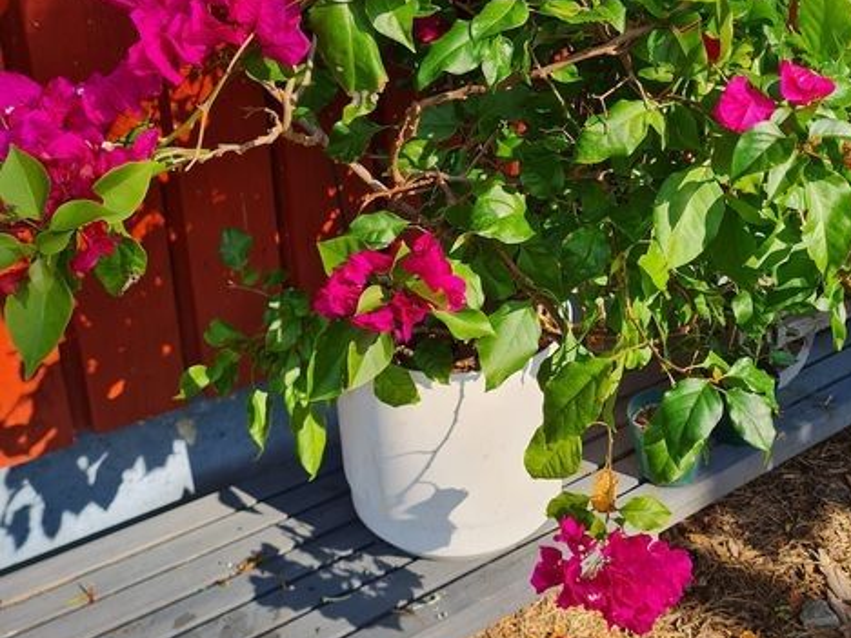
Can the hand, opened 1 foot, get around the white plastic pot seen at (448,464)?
yes

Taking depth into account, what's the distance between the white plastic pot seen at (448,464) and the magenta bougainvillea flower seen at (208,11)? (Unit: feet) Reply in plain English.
About 2.2 feet.

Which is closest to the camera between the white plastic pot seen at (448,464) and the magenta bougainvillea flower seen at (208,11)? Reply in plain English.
the magenta bougainvillea flower

